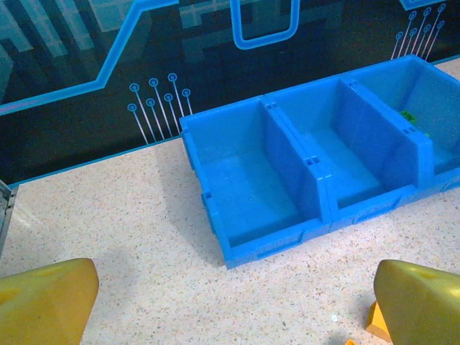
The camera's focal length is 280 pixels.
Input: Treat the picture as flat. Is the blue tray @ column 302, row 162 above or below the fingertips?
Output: Above.
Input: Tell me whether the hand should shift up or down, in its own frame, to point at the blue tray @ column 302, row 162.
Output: Down.
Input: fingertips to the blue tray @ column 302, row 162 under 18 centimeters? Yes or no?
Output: No.
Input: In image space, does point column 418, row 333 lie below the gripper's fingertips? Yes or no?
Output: Yes.
